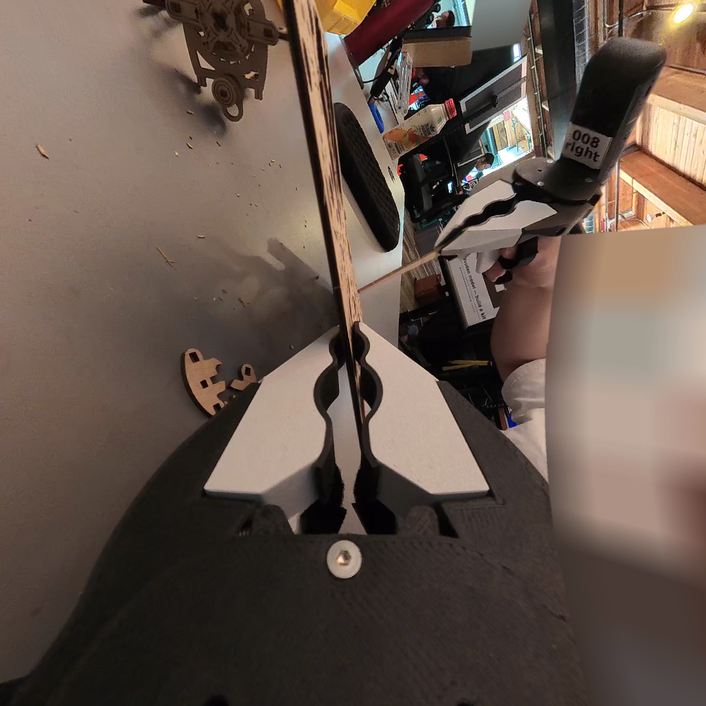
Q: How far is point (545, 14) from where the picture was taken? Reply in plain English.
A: It's 4173mm away.
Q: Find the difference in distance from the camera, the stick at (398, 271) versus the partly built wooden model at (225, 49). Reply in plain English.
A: Roughly 119mm.
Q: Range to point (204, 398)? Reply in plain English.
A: It's roughly 123mm from the lens.
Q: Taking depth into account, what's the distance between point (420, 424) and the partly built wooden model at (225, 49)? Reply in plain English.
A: Straight line: 216mm.
